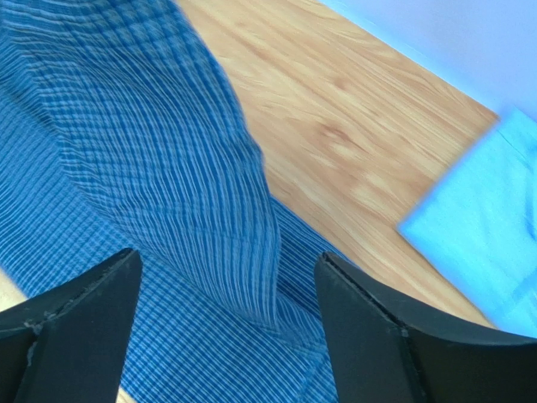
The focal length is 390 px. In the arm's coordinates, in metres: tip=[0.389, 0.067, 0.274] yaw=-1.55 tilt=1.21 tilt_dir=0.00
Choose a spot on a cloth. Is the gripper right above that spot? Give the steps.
Cloth: pixel (510, 226)
Going straight down, the gripper lands at: (219, 311)
Offset right in the image: about 0.298 m
Offset up in the image: about 0.081 m
Image right, in the arm's axes = (cos(yaw), sin(yaw)) = (cos(-1.55), sin(-1.55)) = (0.021, -1.000)
Image up, in the arm's axes = (-sin(yaw), cos(yaw)) = (1.000, 0.021)
Move = offset right * image right + offset up * image up = 0.298 * (0.021, -1.000) + 0.081 * (1.000, 0.021) = (0.087, -0.296) m
Goal = tip + move = (0.389, 0.067) + (0.087, -0.296) = (0.476, -0.229) m
Distance to move = sqrt(0.087^2 + (-0.296)^2) = 0.309 m
Lined up (within 0.02 m)? 0.309 >= 0.02, so no
